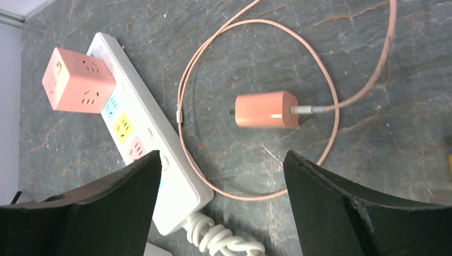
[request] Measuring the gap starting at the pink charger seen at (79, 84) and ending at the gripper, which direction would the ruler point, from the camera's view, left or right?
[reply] right
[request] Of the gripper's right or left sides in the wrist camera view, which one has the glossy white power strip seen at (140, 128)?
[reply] left
